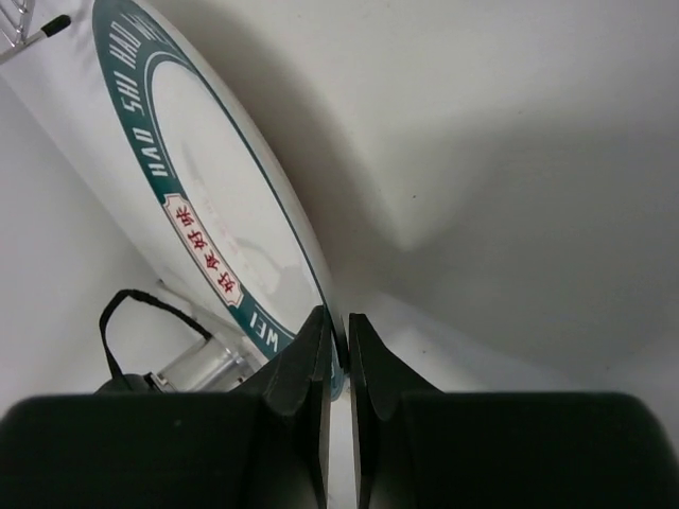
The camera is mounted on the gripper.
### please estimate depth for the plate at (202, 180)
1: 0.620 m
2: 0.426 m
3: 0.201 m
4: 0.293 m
3

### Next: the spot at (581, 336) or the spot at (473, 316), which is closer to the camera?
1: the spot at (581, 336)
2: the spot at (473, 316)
1

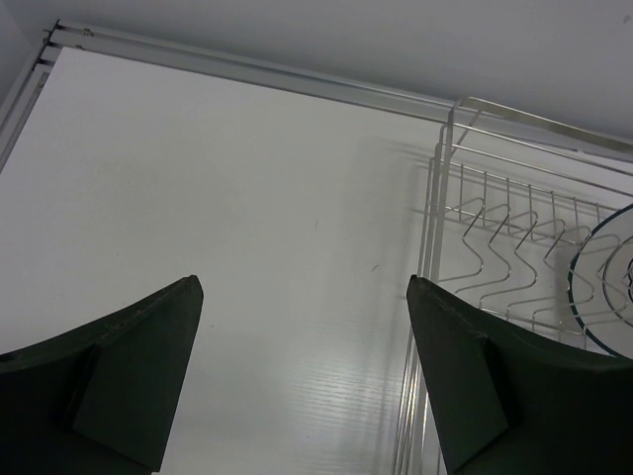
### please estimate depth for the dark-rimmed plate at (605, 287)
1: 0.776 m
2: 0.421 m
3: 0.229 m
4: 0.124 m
2

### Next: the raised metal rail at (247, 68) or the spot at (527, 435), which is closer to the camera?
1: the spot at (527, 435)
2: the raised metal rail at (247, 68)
1

